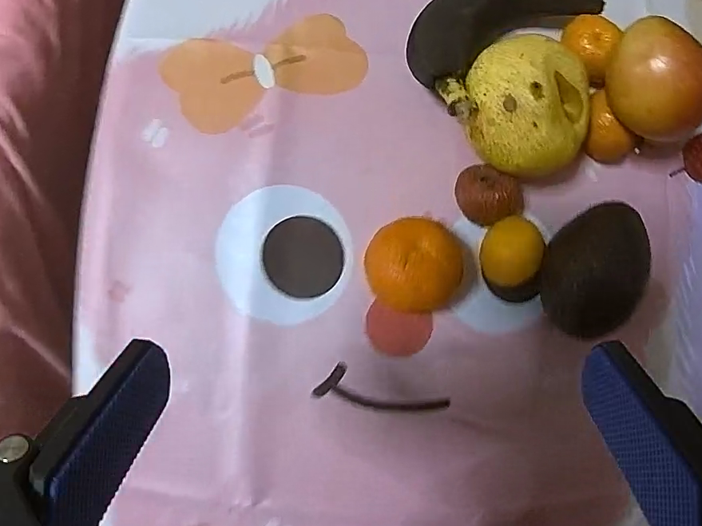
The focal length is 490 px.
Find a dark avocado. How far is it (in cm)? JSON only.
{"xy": [597, 261], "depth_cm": 21.0}
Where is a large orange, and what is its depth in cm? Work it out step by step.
Position in the image: (411, 257)
Edge pixels: (363, 264), (464, 264)
Span in pixels = 464 - 363 = 101 px
True span: about 4.5 cm
Distance = focal length * true span / span in pixels = 490 * 4.5 / 101 = 21.8 cm
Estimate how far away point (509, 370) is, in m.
0.245
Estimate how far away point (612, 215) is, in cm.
22.5
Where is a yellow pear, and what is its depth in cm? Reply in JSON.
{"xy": [526, 124], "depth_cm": 20.4}
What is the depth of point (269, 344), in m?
0.232
